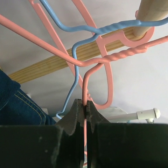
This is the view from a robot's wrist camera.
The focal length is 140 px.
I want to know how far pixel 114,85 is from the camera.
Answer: 0.585 m
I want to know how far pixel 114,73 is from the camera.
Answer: 0.541 m
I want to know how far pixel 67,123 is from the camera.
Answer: 0.081 m
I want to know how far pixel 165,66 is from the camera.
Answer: 0.497 m
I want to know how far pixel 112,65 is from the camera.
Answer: 0.520 m
